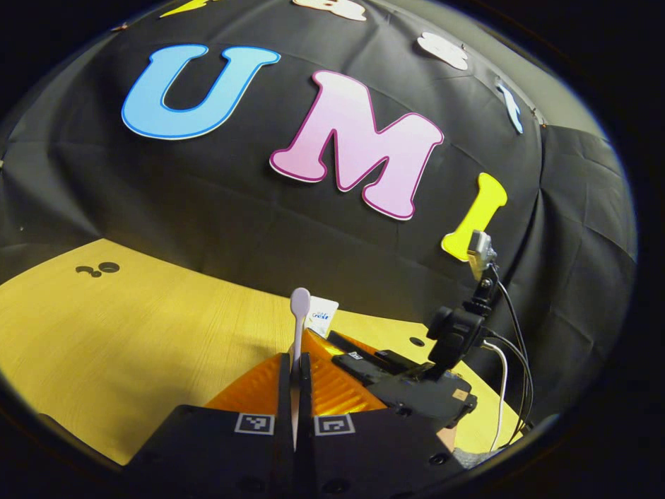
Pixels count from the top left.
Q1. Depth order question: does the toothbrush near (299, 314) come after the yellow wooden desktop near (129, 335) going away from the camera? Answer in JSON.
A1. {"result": false}

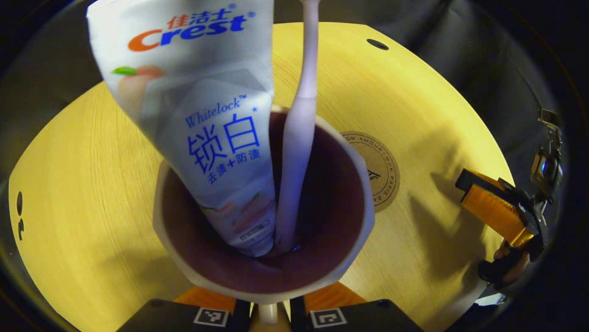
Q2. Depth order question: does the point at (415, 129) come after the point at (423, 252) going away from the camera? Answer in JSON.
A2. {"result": true}

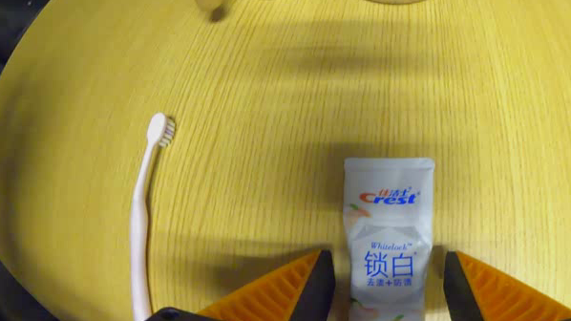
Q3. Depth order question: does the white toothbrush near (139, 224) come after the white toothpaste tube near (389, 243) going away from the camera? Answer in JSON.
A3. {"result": true}

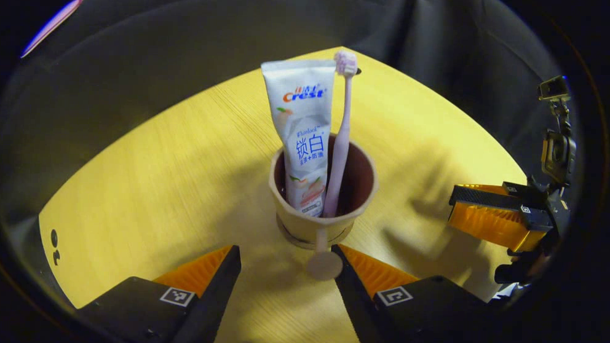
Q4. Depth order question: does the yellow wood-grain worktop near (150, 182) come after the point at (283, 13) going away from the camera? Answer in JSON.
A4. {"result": false}

